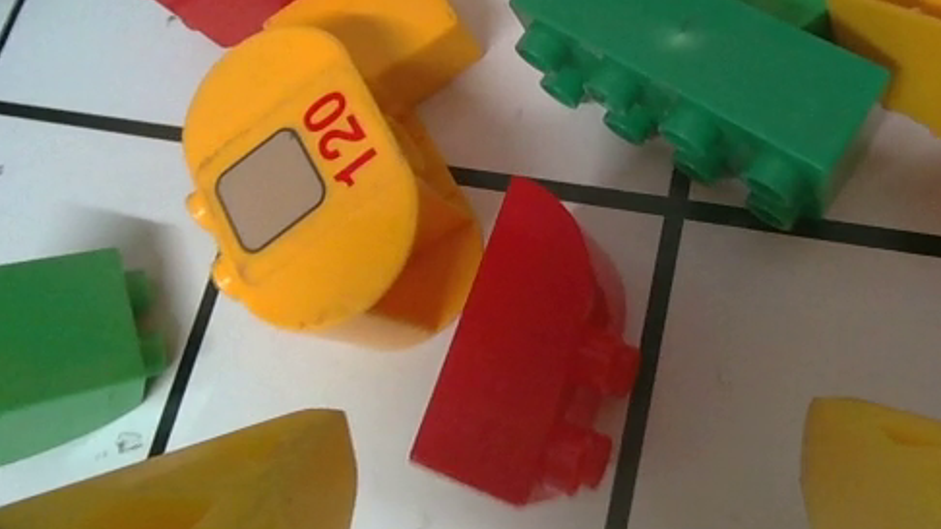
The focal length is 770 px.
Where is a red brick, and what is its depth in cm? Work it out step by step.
Position in the image: (517, 338)
Opposite edges: (495, 496), (589, 241)
Size in pixels = sqrt((589 - 495)**2 + (496 - 241)**2) = 272 px
Real size ~ 4.0 cm
Depth = focal length * real size / size in pixels = 770 * 4.0 / 272 = 11.3 cm
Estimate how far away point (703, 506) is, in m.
0.131
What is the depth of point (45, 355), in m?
0.147
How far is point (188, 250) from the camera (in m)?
0.177
